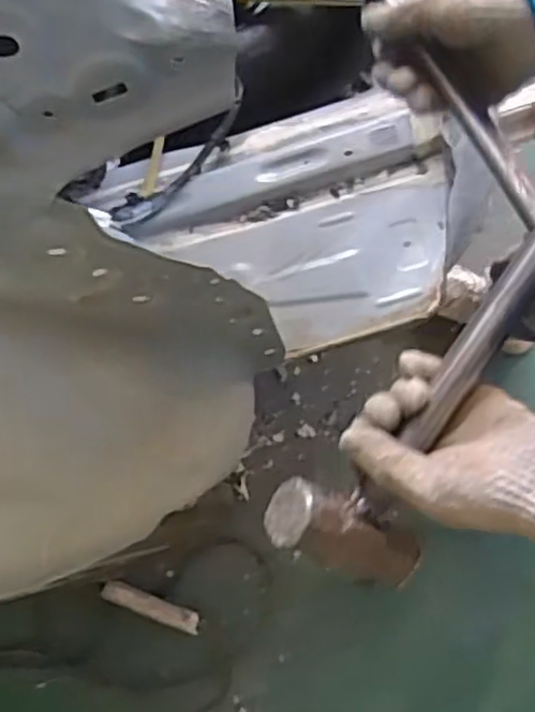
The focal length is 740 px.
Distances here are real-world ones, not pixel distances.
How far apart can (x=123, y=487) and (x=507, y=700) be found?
94.8 centimetres

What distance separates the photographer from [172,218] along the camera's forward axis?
0.98 m

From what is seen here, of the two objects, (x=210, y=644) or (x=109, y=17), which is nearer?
(x=109, y=17)

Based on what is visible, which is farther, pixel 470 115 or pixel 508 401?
pixel 470 115

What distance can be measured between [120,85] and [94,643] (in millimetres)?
1157

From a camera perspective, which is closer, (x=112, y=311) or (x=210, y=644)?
(x=112, y=311)

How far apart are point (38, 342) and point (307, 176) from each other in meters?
0.48

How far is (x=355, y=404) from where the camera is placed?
4.648 feet

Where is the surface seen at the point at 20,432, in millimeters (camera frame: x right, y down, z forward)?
(-208, 64, 641)

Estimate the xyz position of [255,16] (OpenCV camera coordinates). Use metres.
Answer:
(-0.016, -0.476, 1.024)

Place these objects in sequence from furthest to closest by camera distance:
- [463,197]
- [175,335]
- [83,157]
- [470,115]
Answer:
[463,197] → [175,335] → [470,115] → [83,157]

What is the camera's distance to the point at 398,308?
93.6 centimetres

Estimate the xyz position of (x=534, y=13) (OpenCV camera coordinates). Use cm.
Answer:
(17.5, -22.5, 47.0)

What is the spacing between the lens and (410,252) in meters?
0.95

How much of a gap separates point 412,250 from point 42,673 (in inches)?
39.46

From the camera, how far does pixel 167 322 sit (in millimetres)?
688

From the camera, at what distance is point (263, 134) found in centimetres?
100.9

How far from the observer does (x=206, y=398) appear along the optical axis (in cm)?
77.2

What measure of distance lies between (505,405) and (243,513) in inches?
38.41

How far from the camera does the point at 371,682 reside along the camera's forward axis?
1.32 metres

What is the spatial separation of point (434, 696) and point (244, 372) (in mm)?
823

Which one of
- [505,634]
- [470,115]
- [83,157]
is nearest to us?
[83,157]

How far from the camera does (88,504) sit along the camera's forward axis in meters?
0.69
